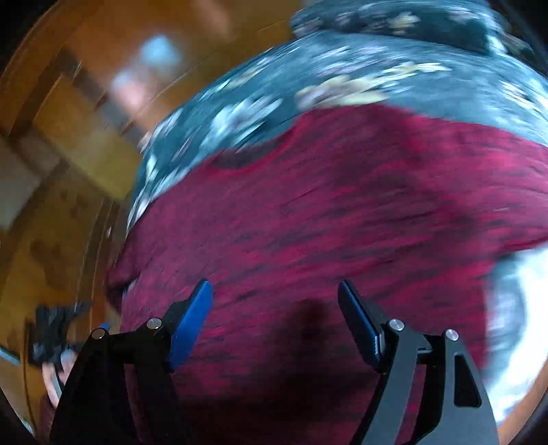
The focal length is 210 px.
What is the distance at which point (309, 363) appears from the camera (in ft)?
0.390

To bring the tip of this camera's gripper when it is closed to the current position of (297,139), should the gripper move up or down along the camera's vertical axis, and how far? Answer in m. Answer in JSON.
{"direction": "up", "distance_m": 0.140}

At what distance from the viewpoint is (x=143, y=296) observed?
0.717 ft

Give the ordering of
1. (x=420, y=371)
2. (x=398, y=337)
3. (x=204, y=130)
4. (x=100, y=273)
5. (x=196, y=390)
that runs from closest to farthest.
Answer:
(x=398, y=337), (x=420, y=371), (x=196, y=390), (x=204, y=130), (x=100, y=273)

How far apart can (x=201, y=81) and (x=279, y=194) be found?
2023mm

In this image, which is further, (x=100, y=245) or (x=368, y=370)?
(x=100, y=245)

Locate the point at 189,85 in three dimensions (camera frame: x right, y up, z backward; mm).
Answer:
(-786, 1351, -1518)

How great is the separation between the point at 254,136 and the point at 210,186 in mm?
131

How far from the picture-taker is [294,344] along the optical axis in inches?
5.16

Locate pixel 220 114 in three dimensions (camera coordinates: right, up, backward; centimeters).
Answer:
(-12.7, 27.7, -44.4)

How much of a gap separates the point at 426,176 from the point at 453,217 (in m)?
0.041

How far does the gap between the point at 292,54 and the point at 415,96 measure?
0.555 metres

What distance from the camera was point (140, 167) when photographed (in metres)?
0.538

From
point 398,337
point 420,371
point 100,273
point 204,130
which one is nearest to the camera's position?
point 398,337

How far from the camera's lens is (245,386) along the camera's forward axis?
126 millimetres

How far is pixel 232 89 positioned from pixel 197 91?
4.669 ft

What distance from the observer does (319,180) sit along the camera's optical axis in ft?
0.619

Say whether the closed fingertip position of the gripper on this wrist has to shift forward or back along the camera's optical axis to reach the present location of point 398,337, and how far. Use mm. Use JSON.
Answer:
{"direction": "back", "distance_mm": 68}

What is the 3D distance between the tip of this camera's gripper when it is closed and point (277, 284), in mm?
32

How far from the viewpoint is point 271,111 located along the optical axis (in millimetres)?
371

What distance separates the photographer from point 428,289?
0.101 meters

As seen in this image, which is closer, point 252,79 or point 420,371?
point 420,371

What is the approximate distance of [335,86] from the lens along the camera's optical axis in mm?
325

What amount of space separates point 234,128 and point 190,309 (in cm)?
39.9

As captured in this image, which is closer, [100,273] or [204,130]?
[204,130]

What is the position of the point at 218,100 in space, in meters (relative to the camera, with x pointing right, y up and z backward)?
(-0.176, 0.409, -0.565)

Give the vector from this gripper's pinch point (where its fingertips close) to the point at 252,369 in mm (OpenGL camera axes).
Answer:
(-16, -68, -3)
